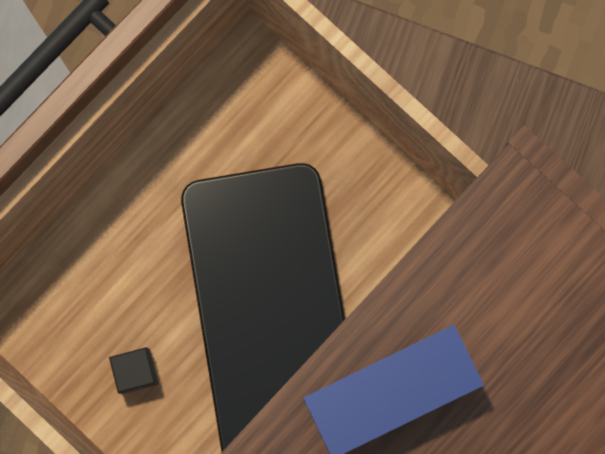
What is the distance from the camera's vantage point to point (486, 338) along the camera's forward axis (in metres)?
0.815

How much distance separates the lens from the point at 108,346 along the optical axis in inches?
37.26

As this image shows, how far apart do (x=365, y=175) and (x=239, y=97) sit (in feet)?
0.263

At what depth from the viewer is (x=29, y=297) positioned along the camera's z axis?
3.115ft

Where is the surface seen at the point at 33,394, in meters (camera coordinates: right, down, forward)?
(-0.137, 0.086, 0.904)

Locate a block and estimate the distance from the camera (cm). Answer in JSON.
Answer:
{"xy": [133, 371], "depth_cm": 92.2}

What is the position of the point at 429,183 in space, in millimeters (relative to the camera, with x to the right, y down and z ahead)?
(69, -24, 956)

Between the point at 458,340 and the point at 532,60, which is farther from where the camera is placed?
the point at 532,60

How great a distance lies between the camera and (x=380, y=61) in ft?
3.658

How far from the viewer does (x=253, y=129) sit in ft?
3.149

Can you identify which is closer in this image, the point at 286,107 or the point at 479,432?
the point at 479,432

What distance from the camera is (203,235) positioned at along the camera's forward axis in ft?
3.100

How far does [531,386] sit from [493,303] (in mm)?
42

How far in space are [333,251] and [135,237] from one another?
0.106 metres

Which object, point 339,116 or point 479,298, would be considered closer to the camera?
point 479,298

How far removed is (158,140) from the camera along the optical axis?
3.147 ft

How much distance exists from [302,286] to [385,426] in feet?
0.571

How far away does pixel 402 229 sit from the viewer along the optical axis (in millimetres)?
953
